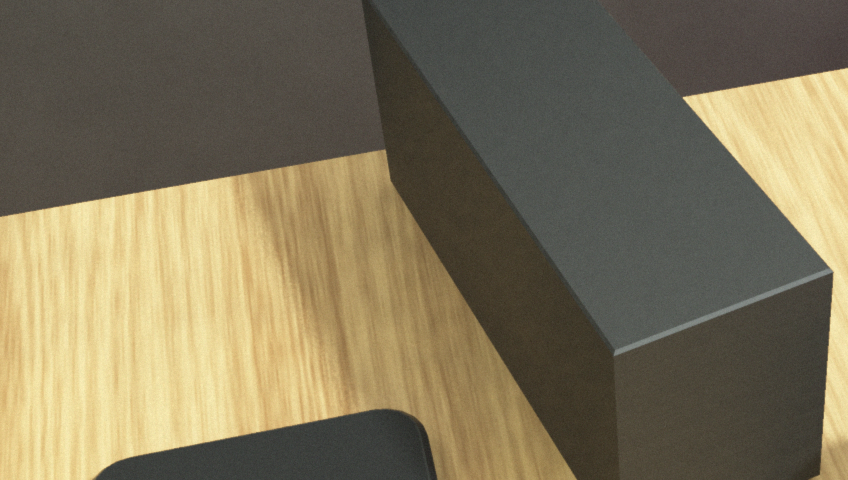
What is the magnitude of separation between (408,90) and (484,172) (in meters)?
0.05

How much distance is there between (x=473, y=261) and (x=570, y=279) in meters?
0.07

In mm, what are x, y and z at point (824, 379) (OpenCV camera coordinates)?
(79, 28, 355)

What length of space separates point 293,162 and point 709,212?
1.151 ft

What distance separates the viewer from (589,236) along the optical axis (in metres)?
0.35

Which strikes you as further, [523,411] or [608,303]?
[523,411]

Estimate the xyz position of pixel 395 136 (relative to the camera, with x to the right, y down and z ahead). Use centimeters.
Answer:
(-0.7, -2.5, 43.5)

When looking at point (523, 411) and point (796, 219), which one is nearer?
point (523, 411)

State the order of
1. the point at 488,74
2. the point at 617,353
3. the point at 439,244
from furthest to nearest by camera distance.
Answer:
the point at 439,244 → the point at 488,74 → the point at 617,353

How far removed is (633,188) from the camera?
357 mm

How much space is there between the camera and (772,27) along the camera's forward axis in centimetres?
67.2

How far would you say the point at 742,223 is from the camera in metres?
0.35

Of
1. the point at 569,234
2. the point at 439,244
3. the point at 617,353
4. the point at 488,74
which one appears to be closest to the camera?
the point at 617,353

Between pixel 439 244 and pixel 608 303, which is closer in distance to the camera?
pixel 608 303

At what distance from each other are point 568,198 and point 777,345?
0.165ft

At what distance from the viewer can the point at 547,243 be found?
0.35 meters

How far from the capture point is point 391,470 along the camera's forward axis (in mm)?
379

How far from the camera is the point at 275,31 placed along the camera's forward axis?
0.64m

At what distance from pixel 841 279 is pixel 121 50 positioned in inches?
12.22

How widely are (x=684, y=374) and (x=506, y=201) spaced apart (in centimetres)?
5.1

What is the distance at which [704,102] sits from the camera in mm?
469

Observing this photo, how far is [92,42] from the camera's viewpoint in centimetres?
63.3

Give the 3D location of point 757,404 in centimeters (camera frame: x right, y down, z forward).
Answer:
(6.5, 3.2, 35.2)
